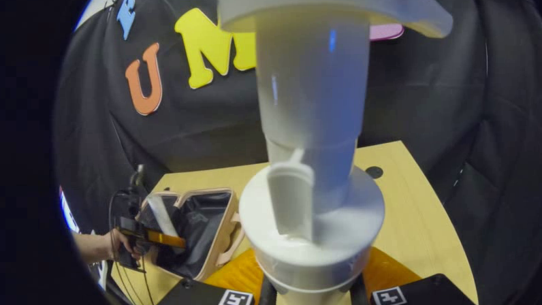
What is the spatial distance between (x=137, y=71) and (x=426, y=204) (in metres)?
1.192

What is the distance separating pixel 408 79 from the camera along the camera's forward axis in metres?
0.596

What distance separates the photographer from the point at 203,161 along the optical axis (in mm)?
987

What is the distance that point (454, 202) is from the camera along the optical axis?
2.694ft

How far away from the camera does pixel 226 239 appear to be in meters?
0.550

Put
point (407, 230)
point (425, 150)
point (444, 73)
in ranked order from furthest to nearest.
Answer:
point (425, 150)
point (444, 73)
point (407, 230)

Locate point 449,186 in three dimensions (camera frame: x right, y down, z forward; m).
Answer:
(0.842, 0.181, 0.808)

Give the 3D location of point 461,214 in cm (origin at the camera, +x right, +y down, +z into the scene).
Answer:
(93.4, 35.0, 76.5)

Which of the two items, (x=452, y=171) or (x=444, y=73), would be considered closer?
(x=444, y=73)

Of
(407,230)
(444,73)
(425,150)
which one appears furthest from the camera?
(425,150)

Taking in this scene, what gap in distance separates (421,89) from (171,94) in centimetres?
93.9

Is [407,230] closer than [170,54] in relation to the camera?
Yes

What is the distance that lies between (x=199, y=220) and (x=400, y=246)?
22.49 inches

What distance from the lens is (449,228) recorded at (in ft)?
1.150

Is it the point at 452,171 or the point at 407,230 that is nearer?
the point at 407,230

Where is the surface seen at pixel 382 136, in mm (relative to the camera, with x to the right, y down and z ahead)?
(401, -70, 738)

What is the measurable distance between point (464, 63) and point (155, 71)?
118.1 cm

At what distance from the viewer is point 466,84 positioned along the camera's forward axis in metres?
0.538

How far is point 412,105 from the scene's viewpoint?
0.640 metres

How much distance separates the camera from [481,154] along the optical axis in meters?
0.621

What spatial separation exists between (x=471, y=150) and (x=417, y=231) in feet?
2.128

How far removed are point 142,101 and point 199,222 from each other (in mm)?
678

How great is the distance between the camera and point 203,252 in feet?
1.745
